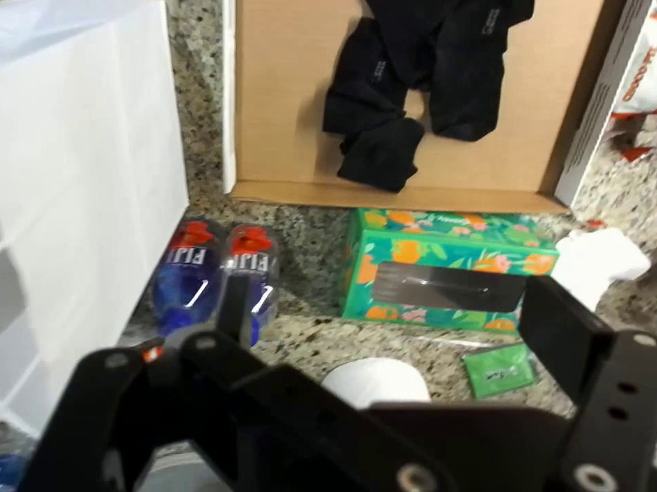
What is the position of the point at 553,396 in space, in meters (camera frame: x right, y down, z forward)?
(0.284, 0.192, 0.658)

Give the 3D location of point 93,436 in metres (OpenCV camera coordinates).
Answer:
(-0.040, 0.033, 0.083)

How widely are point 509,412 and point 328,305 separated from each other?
1.742ft

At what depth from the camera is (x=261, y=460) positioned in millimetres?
100

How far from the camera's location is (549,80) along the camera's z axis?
1.824 ft

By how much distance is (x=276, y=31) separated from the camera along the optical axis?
0.510 meters

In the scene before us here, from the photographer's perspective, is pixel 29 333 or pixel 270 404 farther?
pixel 29 333

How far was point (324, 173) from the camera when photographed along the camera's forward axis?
1.943 ft

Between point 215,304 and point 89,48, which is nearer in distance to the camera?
point 89,48

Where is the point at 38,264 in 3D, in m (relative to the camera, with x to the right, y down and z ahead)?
(-0.159, 0.010, 0.265)

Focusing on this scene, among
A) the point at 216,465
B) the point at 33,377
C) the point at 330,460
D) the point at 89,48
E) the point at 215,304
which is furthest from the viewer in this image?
the point at 215,304

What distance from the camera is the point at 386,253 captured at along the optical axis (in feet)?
1.813

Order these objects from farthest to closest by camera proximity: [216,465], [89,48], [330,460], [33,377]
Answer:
1. [89,48]
2. [33,377]
3. [216,465]
4. [330,460]

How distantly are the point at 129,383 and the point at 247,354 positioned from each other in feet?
0.086

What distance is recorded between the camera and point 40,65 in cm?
26.3

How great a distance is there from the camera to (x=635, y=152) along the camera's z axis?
0.607m

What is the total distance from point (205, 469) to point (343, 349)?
261 millimetres

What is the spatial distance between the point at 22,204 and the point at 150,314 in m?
0.312

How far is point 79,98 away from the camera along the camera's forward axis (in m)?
0.307

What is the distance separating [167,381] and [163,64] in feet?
1.481

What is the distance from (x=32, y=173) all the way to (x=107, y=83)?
0.397 feet

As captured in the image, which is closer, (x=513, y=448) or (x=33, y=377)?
(x=513, y=448)

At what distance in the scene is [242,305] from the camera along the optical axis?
5.33 inches
